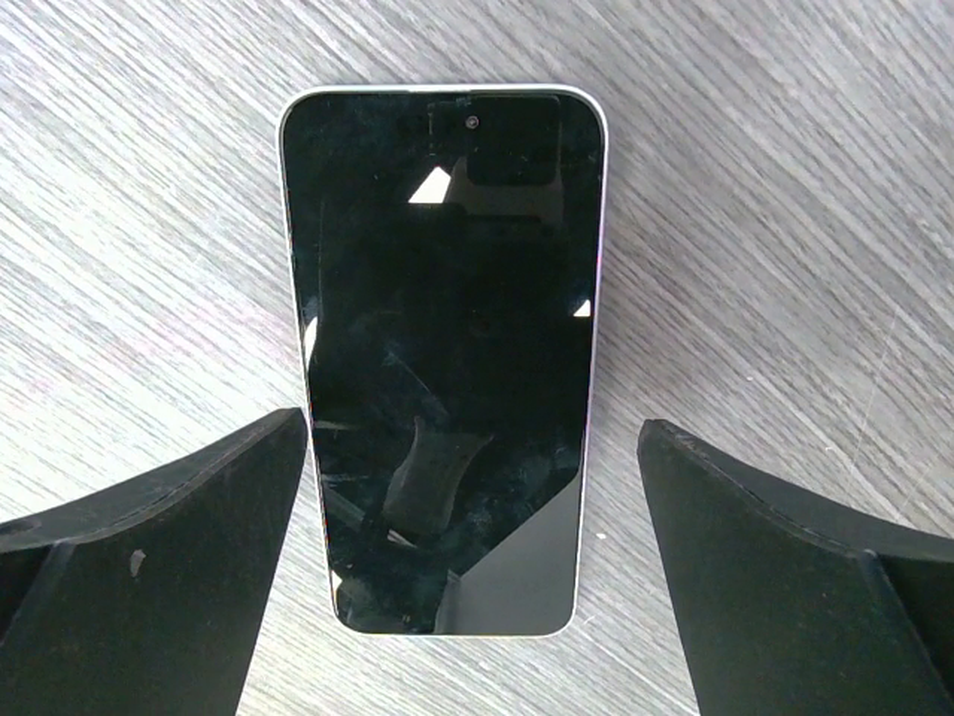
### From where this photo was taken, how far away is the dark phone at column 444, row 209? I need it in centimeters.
around 13.9 centimeters

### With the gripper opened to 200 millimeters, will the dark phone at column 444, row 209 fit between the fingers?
yep

